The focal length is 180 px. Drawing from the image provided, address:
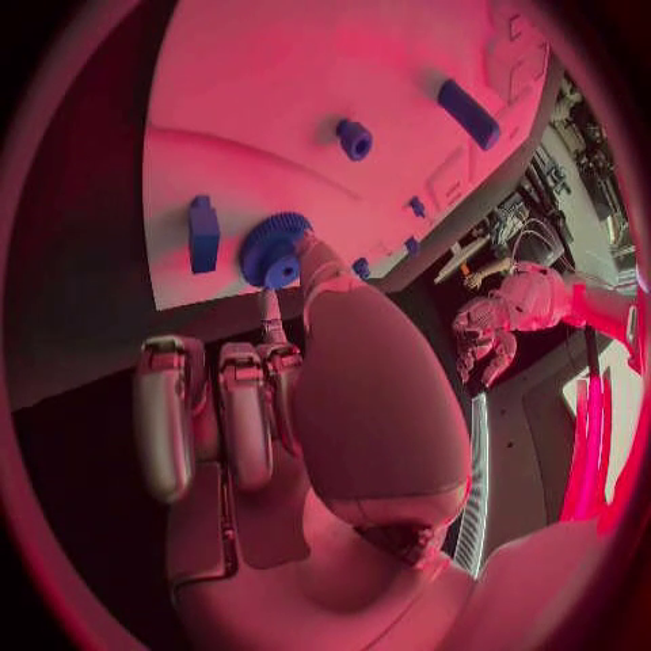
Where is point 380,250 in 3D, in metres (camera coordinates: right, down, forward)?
(0.088, -0.089, 0.253)

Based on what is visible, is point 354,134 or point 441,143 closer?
point 354,134

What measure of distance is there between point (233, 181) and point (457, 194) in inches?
11.15

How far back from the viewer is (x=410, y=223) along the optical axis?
0.22 meters

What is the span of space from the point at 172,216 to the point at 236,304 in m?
0.12

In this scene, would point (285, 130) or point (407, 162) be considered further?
point (407, 162)

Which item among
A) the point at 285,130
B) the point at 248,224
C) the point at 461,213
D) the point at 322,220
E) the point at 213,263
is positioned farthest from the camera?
the point at 461,213

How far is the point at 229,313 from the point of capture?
0.626 ft

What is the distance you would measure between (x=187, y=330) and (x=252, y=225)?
4.86 inches

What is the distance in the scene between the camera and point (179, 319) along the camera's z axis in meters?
0.14

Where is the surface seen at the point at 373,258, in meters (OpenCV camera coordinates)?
(0.081, -0.082, 0.266)

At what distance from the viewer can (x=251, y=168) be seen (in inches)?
2.93

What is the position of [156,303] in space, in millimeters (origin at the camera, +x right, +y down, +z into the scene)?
(-123, -13, 104)

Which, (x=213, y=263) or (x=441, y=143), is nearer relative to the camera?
(x=213, y=263)

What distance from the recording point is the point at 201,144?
0.05 m

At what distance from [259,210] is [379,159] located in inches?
3.25

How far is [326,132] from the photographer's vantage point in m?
0.07

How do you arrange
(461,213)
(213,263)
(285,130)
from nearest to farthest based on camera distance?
(285,130)
(213,263)
(461,213)

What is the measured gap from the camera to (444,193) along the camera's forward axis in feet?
0.57

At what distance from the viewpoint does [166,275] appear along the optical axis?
93 millimetres

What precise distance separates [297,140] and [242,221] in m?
0.05

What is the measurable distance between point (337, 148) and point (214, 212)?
0.07 meters

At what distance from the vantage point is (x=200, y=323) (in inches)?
6.58
